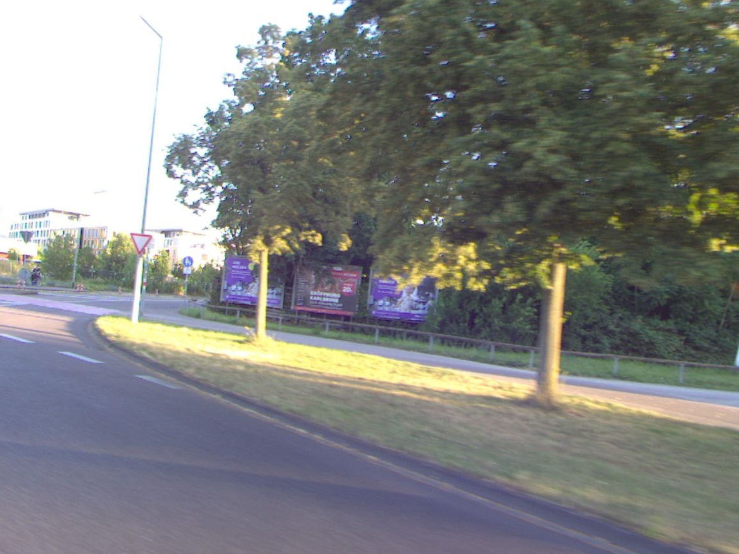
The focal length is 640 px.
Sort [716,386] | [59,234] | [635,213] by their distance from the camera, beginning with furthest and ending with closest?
[59,234], [716,386], [635,213]

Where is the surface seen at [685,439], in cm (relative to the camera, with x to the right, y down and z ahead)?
(535, 265, 1075)

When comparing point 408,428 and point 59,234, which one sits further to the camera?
point 59,234

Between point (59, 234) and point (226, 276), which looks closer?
point (226, 276)

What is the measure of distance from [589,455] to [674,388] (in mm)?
14212

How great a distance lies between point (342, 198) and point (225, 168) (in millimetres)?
3518

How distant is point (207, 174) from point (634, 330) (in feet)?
74.0

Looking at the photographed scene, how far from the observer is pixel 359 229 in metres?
34.2

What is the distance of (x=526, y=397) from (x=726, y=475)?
576 centimetres

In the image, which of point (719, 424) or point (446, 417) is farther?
point (719, 424)

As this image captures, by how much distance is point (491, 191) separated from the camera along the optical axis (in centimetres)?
908

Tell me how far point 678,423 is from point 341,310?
23.9 m

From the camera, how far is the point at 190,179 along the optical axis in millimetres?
18707

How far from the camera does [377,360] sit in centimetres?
1828

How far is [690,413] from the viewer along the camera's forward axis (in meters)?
14.3

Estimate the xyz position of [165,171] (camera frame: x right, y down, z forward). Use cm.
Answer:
(-615, -306, 1923)

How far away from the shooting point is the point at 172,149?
16769mm

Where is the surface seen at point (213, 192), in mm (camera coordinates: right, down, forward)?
(-4633, -2406, 18941)

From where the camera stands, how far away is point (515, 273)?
1266 centimetres

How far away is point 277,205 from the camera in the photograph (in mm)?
15854

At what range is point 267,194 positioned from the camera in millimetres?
18779

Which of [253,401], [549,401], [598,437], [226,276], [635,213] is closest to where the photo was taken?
[253,401]

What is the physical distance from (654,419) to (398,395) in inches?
211
